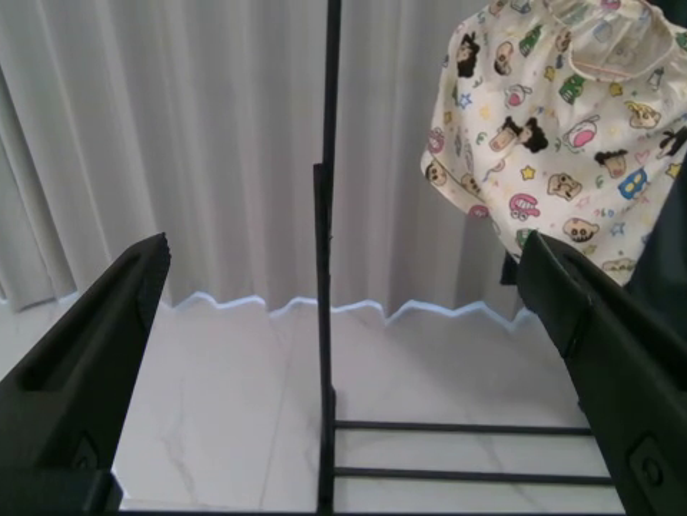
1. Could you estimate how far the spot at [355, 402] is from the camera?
I'd estimate 1.327 meters.
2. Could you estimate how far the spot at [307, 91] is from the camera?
I'd estimate 1.363 meters.
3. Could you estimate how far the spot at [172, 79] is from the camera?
I'd estimate 1.321 meters.
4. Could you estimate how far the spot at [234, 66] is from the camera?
I'd estimate 1.313 meters.
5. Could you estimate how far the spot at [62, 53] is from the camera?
I'd estimate 1.233 meters.
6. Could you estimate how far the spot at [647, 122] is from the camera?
I'd estimate 0.667 meters.
